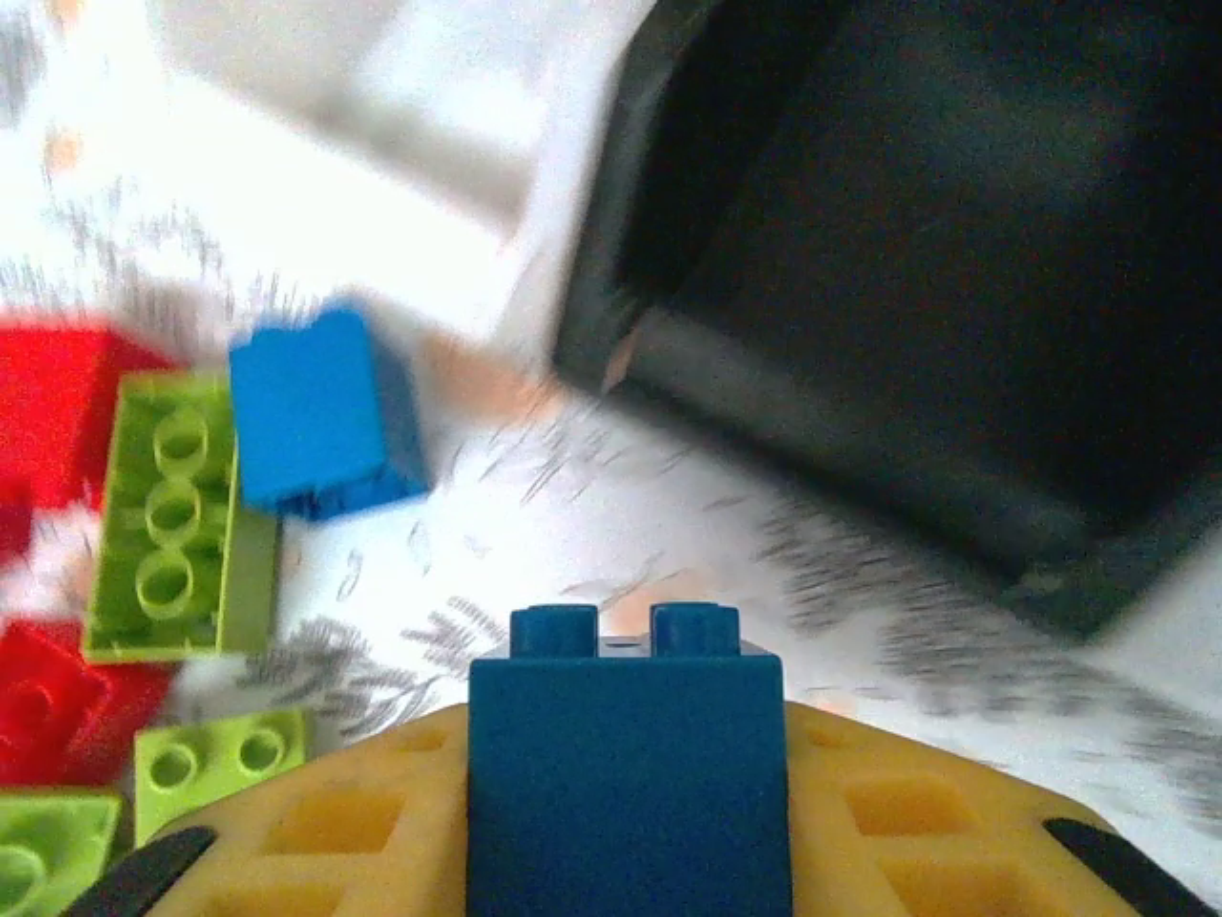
[request] in the image, relative to the lime green lego at <184, 587>, is the blue brick at <631, 791> left or right?
[1] right [2] left
[reply] [1]
[request] If the robot picked up the blue brick at <631, 791>, would it need to carry it left or right to reach the red lego at <62, 373>?
[1] left [2] right
[reply] [1]
[request] In this wrist-camera image, is the blue brick at <631, 791> farther from the camera than the lime green lego at <184, 587> or closer to it?
[1] farther [2] closer
[reply] [2]
[request] In this photo, would you say the red lego at <62, 373> is down or up from the blue brick at <631, 791>?
[1] down [2] up
[reply] [2]
[request] Tell me: is the blue brick at <631, 791> closer to or farther from the camera than the red lego at <62, 373>?
[1] closer [2] farther
[reply] [1]
[request] Should the lime green lego at <184, 587> go down or up in the frame in order to reach the red lego at <62, 373>?
[1] up [2] down
[reply] [1]
